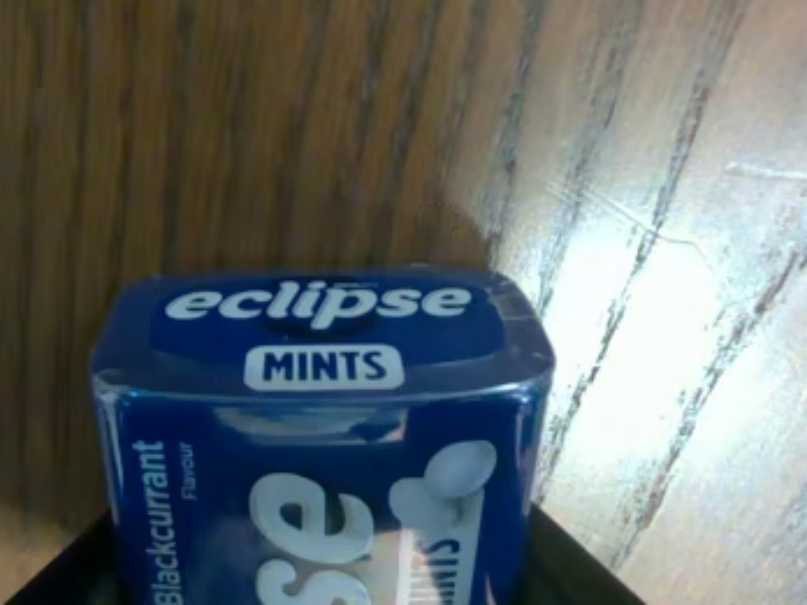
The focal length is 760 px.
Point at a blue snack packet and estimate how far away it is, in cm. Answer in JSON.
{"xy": [321, 399], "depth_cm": 6.4}
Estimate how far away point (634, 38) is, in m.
0.07
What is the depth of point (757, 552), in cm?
9.6
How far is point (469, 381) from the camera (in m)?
0.07
